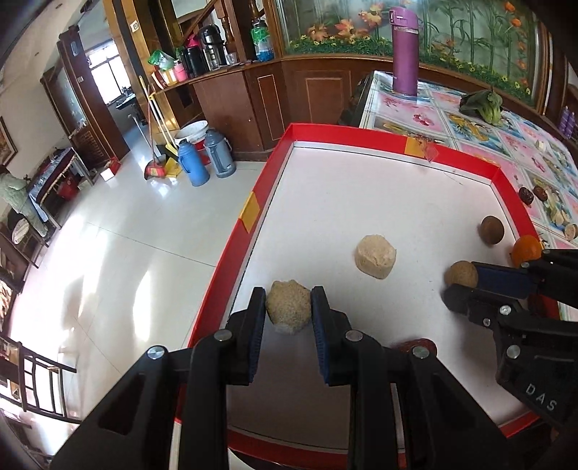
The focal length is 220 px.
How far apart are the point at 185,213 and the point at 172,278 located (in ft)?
1.621

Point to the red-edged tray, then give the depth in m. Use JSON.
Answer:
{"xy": [253, 210], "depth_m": 0.152}

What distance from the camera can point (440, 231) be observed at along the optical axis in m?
0.149

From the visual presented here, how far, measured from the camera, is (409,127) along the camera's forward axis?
0.273 m

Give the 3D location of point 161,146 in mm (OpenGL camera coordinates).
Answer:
(-1197, 879, -1748)

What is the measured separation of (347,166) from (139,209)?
1878 mm

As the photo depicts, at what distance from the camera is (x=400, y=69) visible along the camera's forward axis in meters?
0.339

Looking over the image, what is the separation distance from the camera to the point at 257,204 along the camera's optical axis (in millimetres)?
157

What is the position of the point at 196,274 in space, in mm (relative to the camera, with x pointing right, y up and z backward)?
(-475, -190, -1091)

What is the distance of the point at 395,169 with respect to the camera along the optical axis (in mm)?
198

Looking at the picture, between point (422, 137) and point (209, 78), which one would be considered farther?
point (209, 78)

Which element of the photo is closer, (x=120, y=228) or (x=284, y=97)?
(x=284, y=97)

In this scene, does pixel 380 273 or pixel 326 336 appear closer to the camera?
pixel 326 336

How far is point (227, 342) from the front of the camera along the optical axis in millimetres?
74

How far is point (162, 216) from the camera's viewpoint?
1434 millimetres

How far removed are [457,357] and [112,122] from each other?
3768 millimetres

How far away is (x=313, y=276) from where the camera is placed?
0.138 metres

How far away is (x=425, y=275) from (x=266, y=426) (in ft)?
0.442
